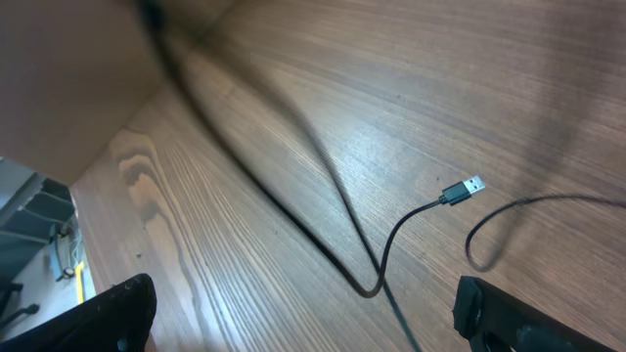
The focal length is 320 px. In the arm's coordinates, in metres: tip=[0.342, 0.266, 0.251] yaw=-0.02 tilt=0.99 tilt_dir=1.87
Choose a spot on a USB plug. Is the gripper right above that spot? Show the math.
USB plug: pixel (457, 192)
Spot straight below the gripper: (426, 329)
Error right in the image ≈ 0.053 m
Error up in the image ≈ 0.135 m
Image right, in the arm's axes = (cos(yaw), sin(yaw)) = (cos(-0.02), sin(-0.02)) = (1.000, -0.020)
Image up, in the arm's axes = (-sin(yaw), cos(yaw)) = (0.020, 1.000)
Move = error right · image right + error up · image up = 0.053 · (1.000, -0.020) + 0.135 · (0.020, 1.000) = (0.056, 0.134) m
New position = tip + move = (0.342, 0.266) + (0.056, 0.134) = (0.398, 0.400) m
Length of the move = √(0.056² + 0.134²) = 0.145 m
Lined up (within 0.02 m)? 0.145 ≥ 0.02, so no
